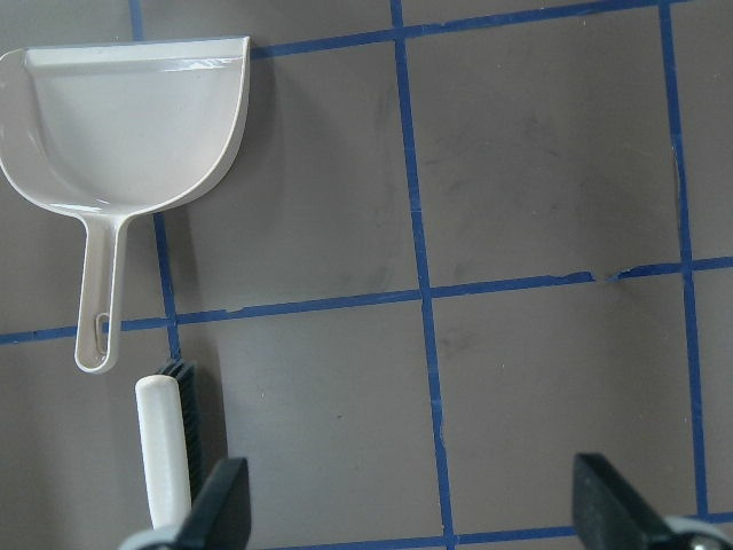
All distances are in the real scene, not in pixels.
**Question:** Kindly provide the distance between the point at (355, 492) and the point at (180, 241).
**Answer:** ~0.293 m

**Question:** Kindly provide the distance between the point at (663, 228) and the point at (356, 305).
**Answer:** ~0.288 m

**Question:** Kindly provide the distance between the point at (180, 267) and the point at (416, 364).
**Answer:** ~0.243 m

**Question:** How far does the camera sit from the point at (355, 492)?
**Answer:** ~0.509 m

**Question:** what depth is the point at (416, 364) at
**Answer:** ~0.499 m

